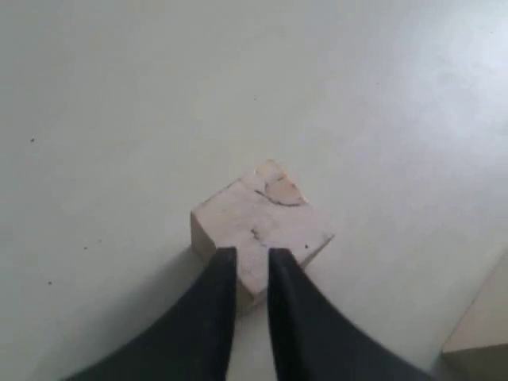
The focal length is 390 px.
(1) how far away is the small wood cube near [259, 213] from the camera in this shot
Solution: 133 millimetres
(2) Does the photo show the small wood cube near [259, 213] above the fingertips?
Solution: yes
